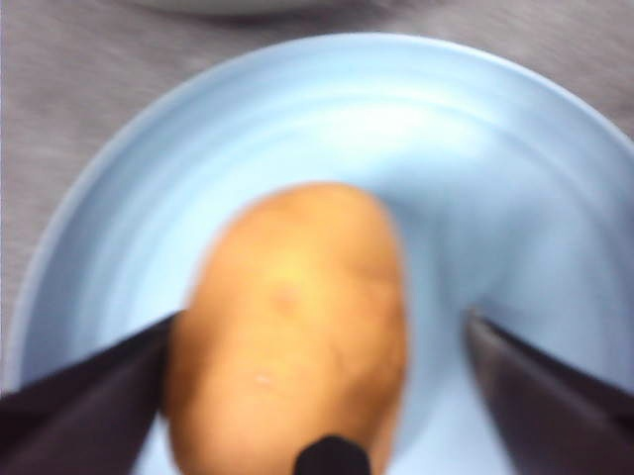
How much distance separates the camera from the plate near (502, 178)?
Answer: Close to 14.8 centimetres.
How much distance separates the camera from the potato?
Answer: Close to 8.8 centimetres.
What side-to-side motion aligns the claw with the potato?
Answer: Something like 0.7 centimetres left.
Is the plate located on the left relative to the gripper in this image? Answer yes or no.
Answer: no
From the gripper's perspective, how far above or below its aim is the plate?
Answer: Moving 3.7 centimetres up aligns it.
